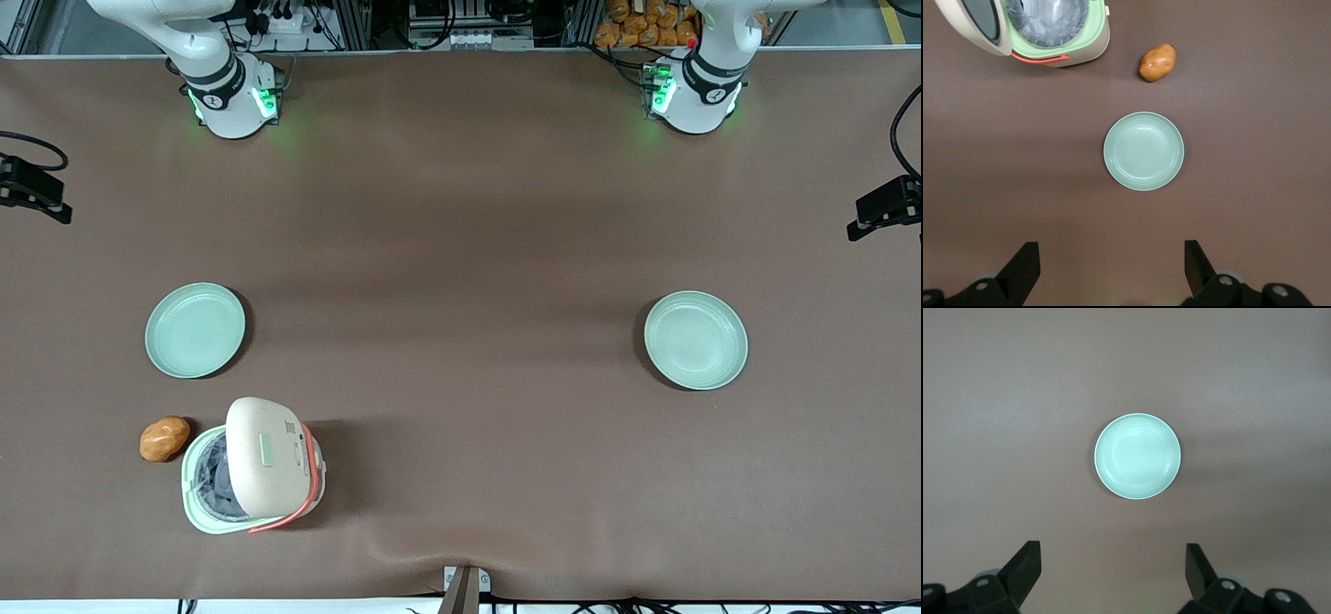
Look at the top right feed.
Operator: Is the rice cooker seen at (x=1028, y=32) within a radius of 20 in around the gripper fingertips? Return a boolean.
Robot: True
